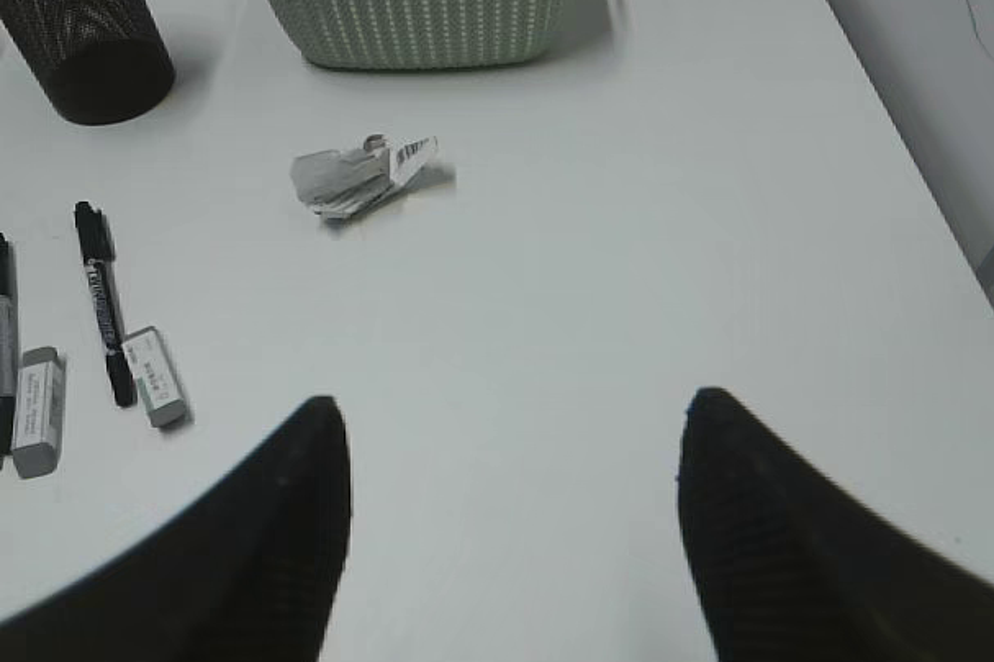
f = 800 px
1. Suppose the arm on whichever side of the frame is closer handles the eraser. Is that the right-side arm?
A) yes B) no
B)
2. If the arm jogs its gripper a bit to the right in the camera image, does that move it toward or away from the eraser?
A) toward B) away from
B)
